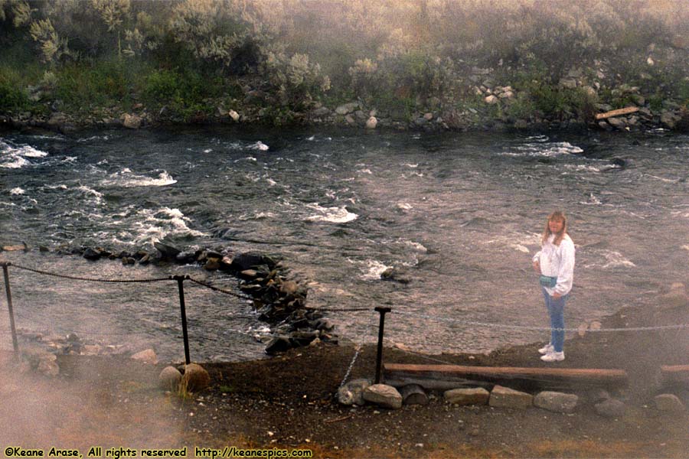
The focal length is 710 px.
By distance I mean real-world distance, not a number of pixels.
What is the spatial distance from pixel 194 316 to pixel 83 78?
22.9m

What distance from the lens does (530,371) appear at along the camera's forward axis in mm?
9242

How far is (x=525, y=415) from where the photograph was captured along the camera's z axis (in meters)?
8.80

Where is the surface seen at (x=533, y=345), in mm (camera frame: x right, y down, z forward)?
(3120, 1910, 11617)

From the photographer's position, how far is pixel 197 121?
99.7ft

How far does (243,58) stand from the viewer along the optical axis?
3319 centimetres

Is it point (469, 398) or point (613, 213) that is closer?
point (469, 398)

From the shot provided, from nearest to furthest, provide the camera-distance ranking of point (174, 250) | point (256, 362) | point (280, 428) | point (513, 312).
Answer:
point (280, 428)
point (256, 362)
point (513, 312)
point (174, 250)

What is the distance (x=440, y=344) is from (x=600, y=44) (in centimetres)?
2532

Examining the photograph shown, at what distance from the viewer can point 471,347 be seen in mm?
11844

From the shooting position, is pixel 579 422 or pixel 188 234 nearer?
pixel 579 422

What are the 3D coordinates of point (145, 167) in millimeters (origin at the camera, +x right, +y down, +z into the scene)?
(-6652, -2064, 23625)

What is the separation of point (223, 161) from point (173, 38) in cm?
1275

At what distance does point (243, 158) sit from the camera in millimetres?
24828

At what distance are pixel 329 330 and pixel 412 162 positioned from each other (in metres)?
12.7

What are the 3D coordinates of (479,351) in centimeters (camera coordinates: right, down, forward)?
(224, 202, 1167)

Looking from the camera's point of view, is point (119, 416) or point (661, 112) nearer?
point (119, 416)

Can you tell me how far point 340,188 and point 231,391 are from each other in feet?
40.4

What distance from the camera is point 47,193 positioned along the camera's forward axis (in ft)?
68.7

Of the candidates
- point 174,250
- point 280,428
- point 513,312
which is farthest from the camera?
point 174,250

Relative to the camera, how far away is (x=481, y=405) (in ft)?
29.7

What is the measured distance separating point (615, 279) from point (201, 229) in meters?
9.94

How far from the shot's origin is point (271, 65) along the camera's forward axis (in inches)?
1240
